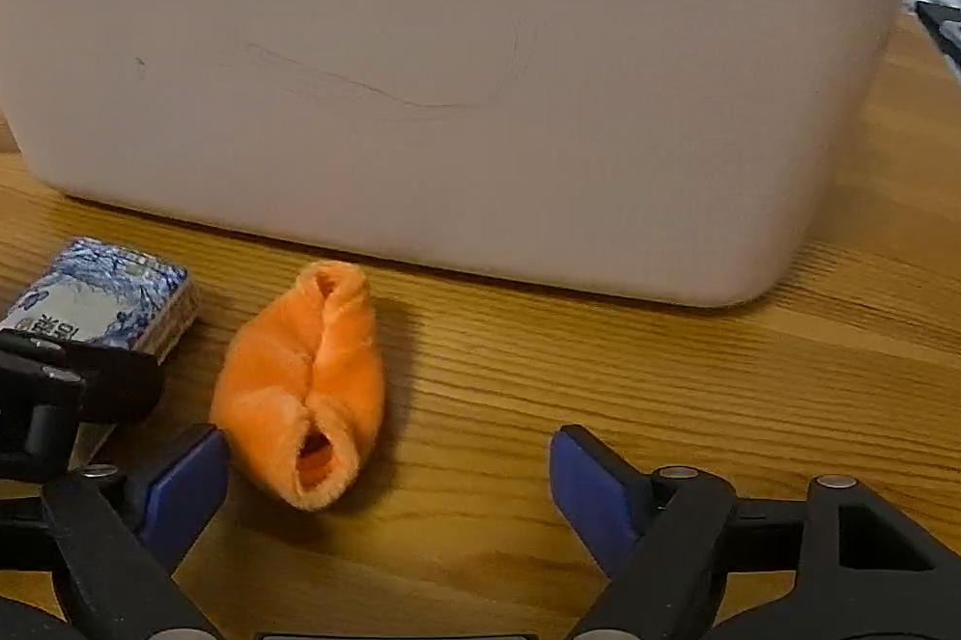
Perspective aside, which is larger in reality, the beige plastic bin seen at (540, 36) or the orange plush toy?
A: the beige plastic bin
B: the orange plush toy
A: the beige plastic bin

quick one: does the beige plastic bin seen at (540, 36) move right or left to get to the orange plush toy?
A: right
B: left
B: left

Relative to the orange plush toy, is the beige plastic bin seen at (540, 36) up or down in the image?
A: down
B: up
B: up

